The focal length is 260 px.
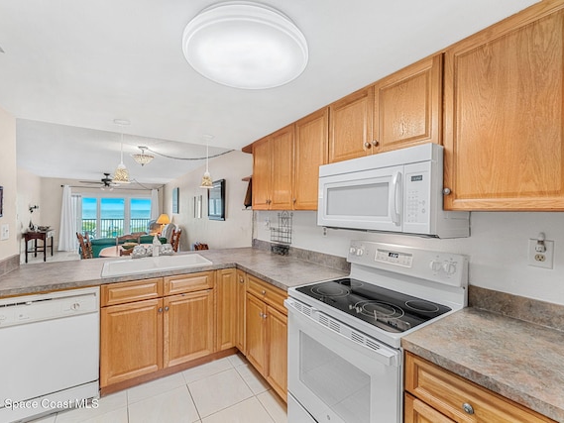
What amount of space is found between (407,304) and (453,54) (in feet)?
4.04

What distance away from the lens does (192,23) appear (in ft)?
3.18

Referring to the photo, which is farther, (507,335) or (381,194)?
(381,194)

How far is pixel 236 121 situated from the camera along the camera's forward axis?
7.12ft

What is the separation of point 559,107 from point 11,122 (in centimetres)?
321

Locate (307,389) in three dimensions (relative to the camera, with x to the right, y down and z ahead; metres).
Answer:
(0.14, 1.00, 1.49)

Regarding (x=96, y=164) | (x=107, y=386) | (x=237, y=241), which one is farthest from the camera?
(x=96, y=164)

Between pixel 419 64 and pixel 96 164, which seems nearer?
pixel 419 64

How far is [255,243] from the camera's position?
3.24 m

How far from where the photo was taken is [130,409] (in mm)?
1783

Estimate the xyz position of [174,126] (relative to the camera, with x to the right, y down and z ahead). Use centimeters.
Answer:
(-93, -74, 230)

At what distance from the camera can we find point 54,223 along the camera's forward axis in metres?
7.57

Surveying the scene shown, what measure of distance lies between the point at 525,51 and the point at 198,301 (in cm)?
244

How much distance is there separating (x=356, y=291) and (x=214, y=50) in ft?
4.80

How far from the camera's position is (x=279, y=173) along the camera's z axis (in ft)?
7.86

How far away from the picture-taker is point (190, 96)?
170cm

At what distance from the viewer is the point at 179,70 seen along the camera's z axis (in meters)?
1.39

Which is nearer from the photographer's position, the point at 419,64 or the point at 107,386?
the point at 419,64

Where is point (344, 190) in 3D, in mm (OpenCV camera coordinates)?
(379, -126, 1610)

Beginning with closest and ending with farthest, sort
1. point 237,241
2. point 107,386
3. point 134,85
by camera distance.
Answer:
point 134,85
point 107,386
point 237,241

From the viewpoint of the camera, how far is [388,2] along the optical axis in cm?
94

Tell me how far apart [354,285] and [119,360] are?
1768mm

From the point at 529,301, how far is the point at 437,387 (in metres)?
0.63
